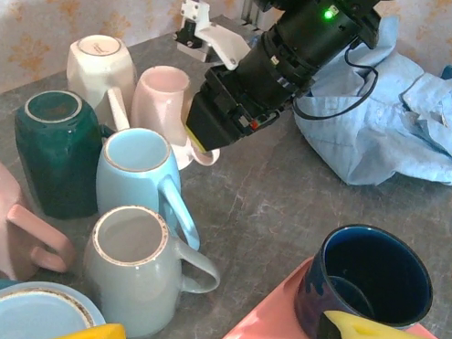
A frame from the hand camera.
As the camera sees it, on which side, left or right, is the light blue mug at column 143, row 174 free to be touched without a sideways swipe also catching the dark green mug at column 57, row 146?
Answer: right
If the navy mug at column 367, row 284 drifted to the left in the image and the dark green mug at column 57, row 146 didn't move, would the two get closer horizontally?
Answer: yes
Imagine walking toward the camera from a point far beyond both objects along its line of sight. Which would you reach first, the grey mug at column 131, row 266 or the cream mug at column 99, row 60?
Answer: the cream mug
After the wrist spins the camera half a turn around its viewing axis, where would the navy mug at column 367, row 284 be relative to the light blue mug at column 143, row 174: right or left?
Answer: left
Sorting the dark green mug at column 57, row 146 and the cream mug at column 99, row 60 by pixel row counted from the top, smallest first, which ends up first in the list: the cream mug at column 99, row 60 or the dark green mug at column 57, row 146?
Answer: the cream mug
Which way does the grey mug at column 131, row 266 travel if it's shoved outward, away from the photo's middle, right or left?
Answer: left
